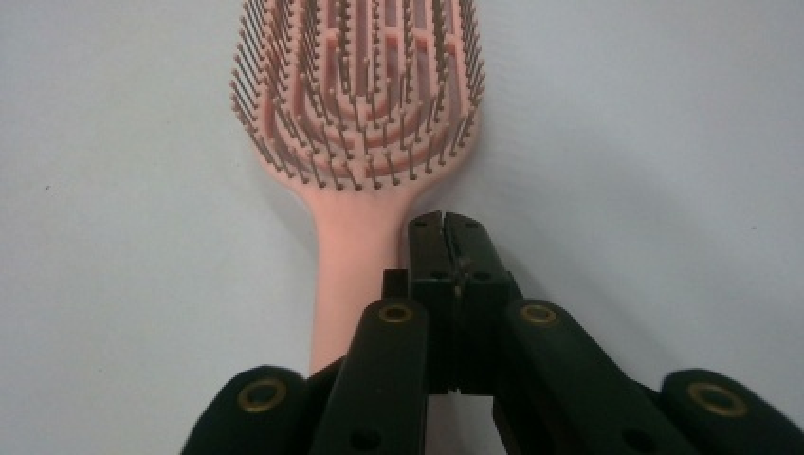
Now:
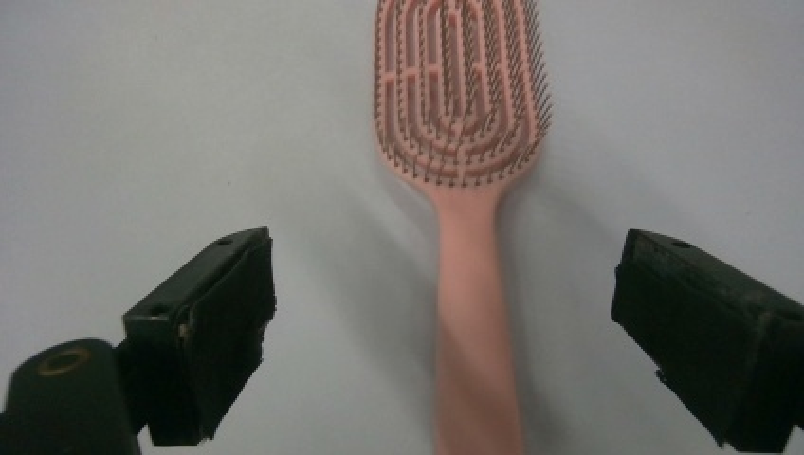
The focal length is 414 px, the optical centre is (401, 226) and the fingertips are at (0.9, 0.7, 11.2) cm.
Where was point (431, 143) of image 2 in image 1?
[320, 129]
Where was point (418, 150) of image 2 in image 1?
[300, 141]
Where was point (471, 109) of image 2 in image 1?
[379, 85]
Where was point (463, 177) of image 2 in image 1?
[359, 176]
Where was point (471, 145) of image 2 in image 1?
[375, 132]
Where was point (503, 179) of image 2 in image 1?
[417, 179]
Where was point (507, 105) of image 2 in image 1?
[430, 80]
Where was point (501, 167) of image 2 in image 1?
[417, 163]
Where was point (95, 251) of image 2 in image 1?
out of view
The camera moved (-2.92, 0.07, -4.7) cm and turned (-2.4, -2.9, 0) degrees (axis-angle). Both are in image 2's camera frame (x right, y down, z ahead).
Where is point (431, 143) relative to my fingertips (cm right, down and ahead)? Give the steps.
Same point in image 1: (320, 129)
Lens distortion: small
Corrected for the turn = (320, 129) rotated by (2.4, 2.9, 0) degrees = (341, 111)
Disparity in x = 341 − 431 = -90 px
Pixels from centre = 341 − 401 = -60 px
Depth = (focal length × move right − pixels from centre × move ahead) / disparity = (414 × (-2.92) − (-60) × (-4.7)) / (-90) = (-1208.88 − 282) / (-90) = -1490.88 / (-90) = 16.6 cm
Right of the camera = (x − centre x) × depth / focal length = (431 − 401) × 16.6 / 414 = 1.2 cm
Down from the camera = (y − centre y) × depth / focal length = (143 − 226) × 16.6 / 414 = -3.3 cm
From the fingertips = (right, down, depth) − fingertips = (1.2, -3.3, 16.6) − (0.9, 0.7, 11.2) = (0.3, -4.0, 5.4) cm
Between the fingers? no
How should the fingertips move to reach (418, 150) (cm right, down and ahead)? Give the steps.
Same point in image 1: (300, 141)
Lens distortion: small
Corrected for the turn = (300, 141) rotated by (2.4, 2.9, 0) degrees = (321, 124)
Disparity in x = 321 − 418 = -97 px
Pixels from centre = 321 − 401 = -80 px
Depth = (focal length × move right − pixels from centre × move ahead) / disparity = (414 × (-2.92) − (-80) × (-4.7)) / (-97) = (-1208.88 − 376) / (-97) = -1584.88 / (-97) = 16.3 cm
Right of the camera = (x − centre x) × depth / focal length = (418 − 401) × 16.3 / 414 = 0.7 cm
Down from the camera = (y − centre y) × depth / focal length = (150 − 226) × 16.3 / 414 = -3.0 cm
From the fingertips = (right, down, depth) − fingertips = (0.7, -3.0, 16.3) − (0.9, 0.7, 11.2) = (-0.2, -3.7, 5.1) cm
Between the fingers? no
